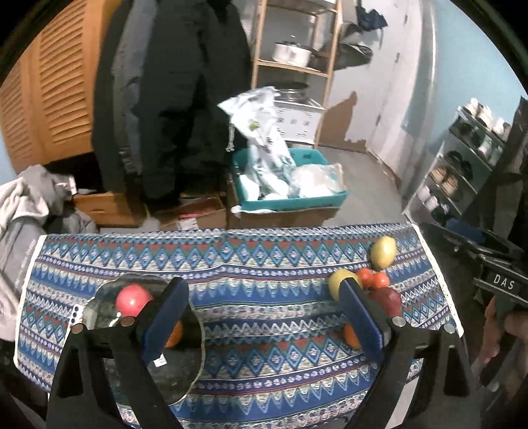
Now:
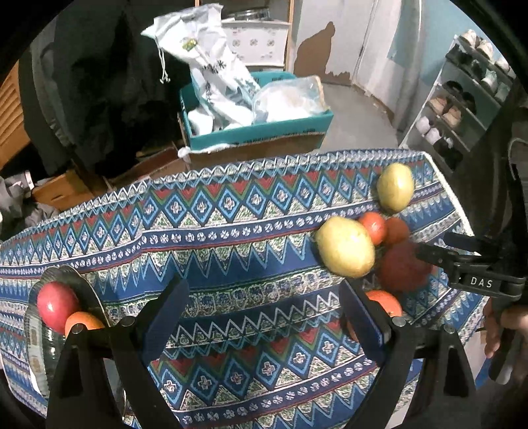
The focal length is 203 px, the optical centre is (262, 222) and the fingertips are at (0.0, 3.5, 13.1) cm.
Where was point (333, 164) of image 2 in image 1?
[343, 235]
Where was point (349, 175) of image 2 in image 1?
[353, 243]
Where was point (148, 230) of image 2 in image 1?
[226, 263]
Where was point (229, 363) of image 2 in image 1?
[271, 349]
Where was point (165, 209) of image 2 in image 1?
[237, 251]
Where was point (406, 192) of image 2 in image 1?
[390, 256]
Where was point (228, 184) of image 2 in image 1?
[277, 242]
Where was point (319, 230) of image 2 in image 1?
[330, 277]
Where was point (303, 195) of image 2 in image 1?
[322, 255]
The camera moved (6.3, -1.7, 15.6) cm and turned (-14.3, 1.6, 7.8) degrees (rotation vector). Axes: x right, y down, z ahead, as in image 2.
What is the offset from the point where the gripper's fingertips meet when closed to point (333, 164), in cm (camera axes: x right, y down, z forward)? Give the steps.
Match in image 1: (343, 235)
Lens distortion: small
Without the rotation = (343, 235) rotated by (14.3, -1.6, -7.8) degrees = (336, 173)
Shift in y = 173 - 164 = 9 px, too small to triangulate
Depth by eye ≈ 30.0 cm
Right of the camera ≈ 11.3 cm
Down from the camera ≈ -9.3 cm
From the fingertips = (right, down, depth) - fingertips = (11.3, -9.3, 30.0) - (0.0, 3.5, 13.1) = (11.3, -12.8, 16.9) cm
If I closed now, would that point be between the fingertips? no
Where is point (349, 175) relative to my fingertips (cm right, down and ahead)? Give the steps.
Match in image 1: (353, 243)
Lens distortion: small
Without the rotation = (353, 243) rotated by (14.3, -1.6, -7.8) degrees = (346, 180)
Shift in y = 180 - 175 = 5 px, too small to triangulate
Depth by eye ≈ 30.5 cm
Right of the camera ≈ 14.3 cm
Down from the camera ≈ -7.8 cm
From the fingertips = (right, down, depth) - fingertips = (14.3, -7.8, 30.5) - (0.0, 3.5, 13.1) = (14.3, -11.3, 17.4) cm
If I closed now, would that point be between the fingertips? no
